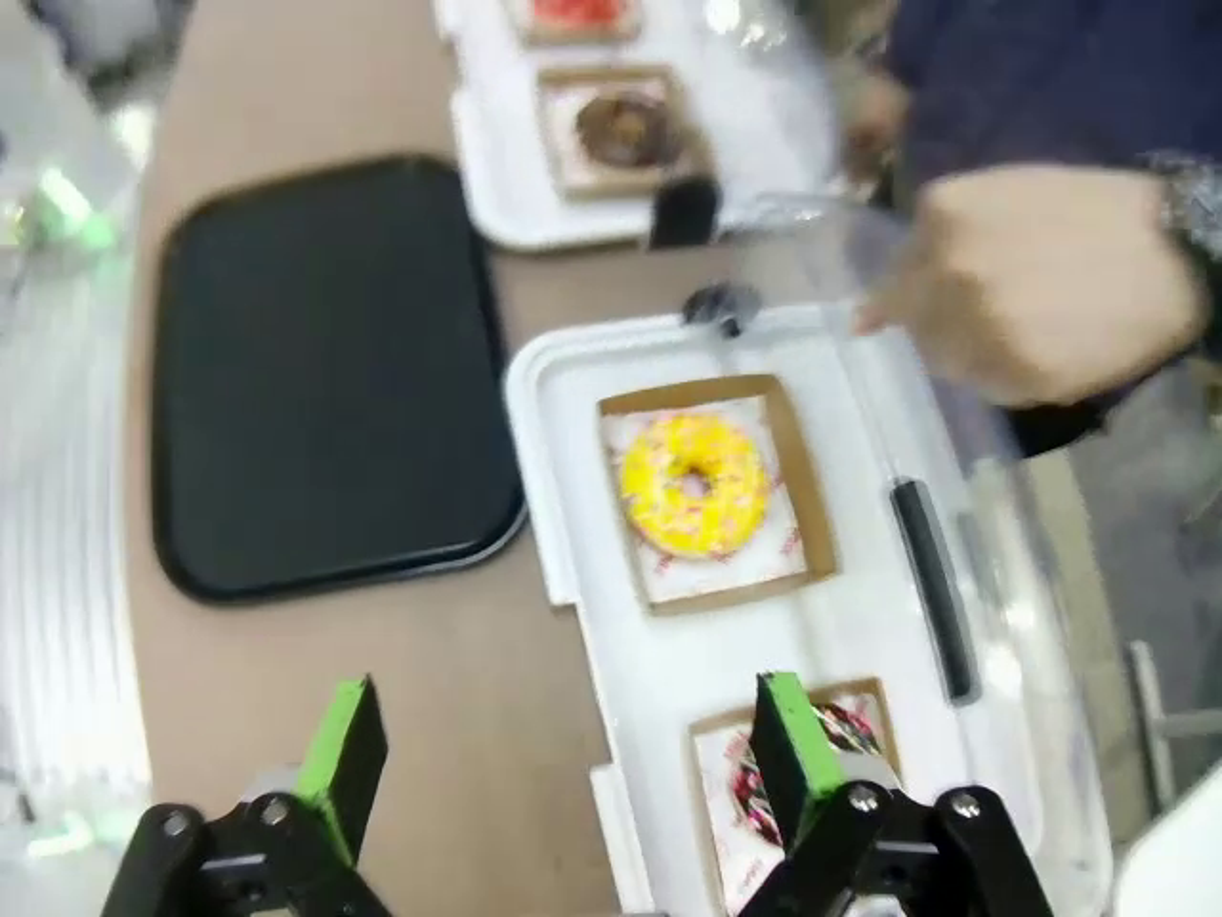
To grasp the yellow-iced sprinkled donut, what opening width is needed?
Around 0.092 m across.

If I'm looking through this camera, how far away is the yellow-iced sprinkled donut?
Depth: 0.434 m.

